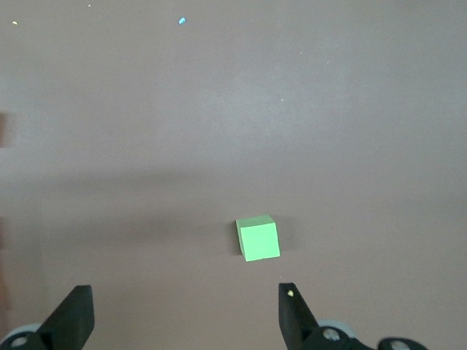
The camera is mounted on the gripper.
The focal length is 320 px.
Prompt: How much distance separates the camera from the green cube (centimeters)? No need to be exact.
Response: 53 cm

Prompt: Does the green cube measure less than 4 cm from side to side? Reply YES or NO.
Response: NO

